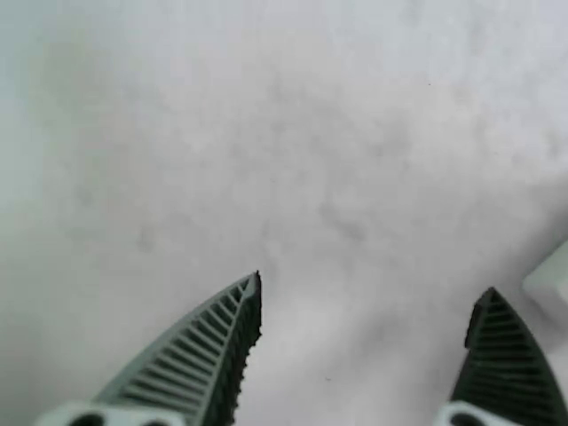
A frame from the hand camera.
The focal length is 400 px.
Guess how far pixel (423, 401) is from the lens.
a) 0.283 m
b) 1.040 m
c) 0.148 m
d) 0.542 m
c
What's the camera's distance to pixel (368, 71)?
a) 0.157 m
b) 0.096 m
a
Report the depth value at pixel (341, 187).
a) 0.156 m
b) 0.075 m
c) 0.108 m
d) 0.052 m
a
Pixel (351, 61): less than 0.3 m from camera?
a) No
b) Yes
b
Distance from pixel (351, 61) to pixel (389, 135)?
a) 0.066 m
b) 0.033 m
b
Let me know the depth of pixel (106, 107).
a) 0.293 m
b) 0.170 m
b
How far is pixel (389, 135) from me, looking through this camera?
a) 0.222 m
b) 0.321 m
c) 0.154 m
d) 0.463 m
c
how far is it pixel (423, 401) to pixel (341, 187)
a) 0.084 m
b) 0.159 m
c) 0.045 m
a
